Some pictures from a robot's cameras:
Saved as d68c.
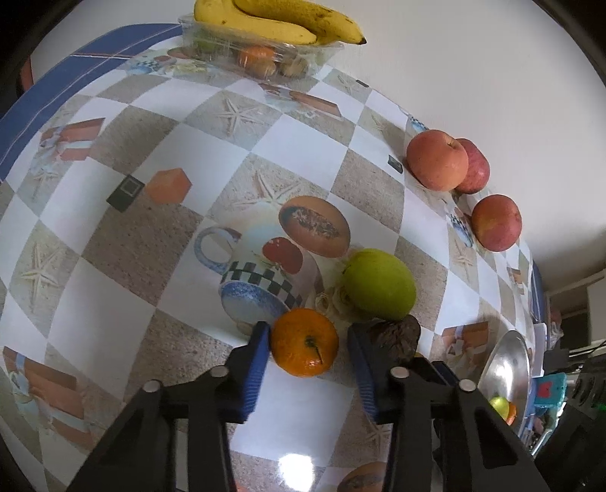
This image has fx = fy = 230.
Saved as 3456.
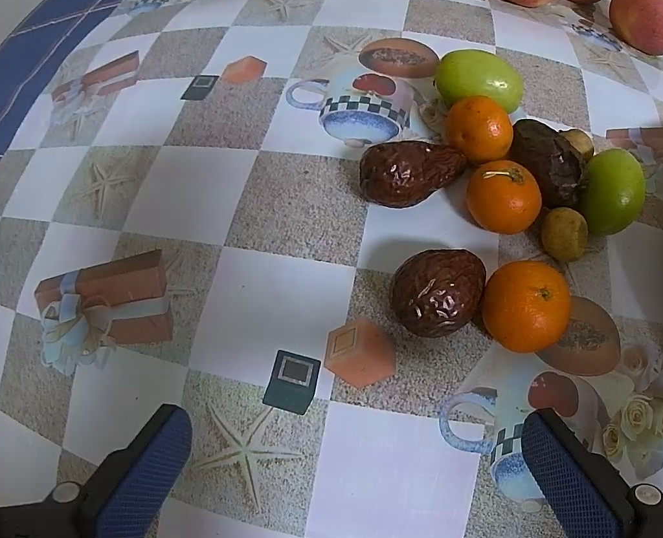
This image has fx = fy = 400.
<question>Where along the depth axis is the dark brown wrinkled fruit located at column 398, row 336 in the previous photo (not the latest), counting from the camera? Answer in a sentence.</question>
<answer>It's about 12.9 centimeters away.</answer>
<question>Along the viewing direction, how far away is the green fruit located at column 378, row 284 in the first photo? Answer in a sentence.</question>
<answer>It's 12.1 centimeters away.</answer>
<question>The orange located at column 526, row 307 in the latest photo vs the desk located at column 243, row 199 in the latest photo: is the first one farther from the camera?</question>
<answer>Nope</answer>
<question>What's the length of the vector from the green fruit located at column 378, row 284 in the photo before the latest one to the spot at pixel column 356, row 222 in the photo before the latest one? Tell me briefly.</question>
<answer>Roughly 6.0 centimeters.</answer>
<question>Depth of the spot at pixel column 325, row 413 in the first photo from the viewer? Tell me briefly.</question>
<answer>Estimated at 12.1 centimeters.</answer>
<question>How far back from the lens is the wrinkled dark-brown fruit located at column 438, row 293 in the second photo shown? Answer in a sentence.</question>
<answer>I'd estimate 14.3 centimeters.</answer>
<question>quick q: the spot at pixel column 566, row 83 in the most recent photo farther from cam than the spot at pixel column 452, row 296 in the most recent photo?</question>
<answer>Yep</answer>
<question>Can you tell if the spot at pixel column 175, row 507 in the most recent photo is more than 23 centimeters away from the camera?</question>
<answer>Nope</answer>
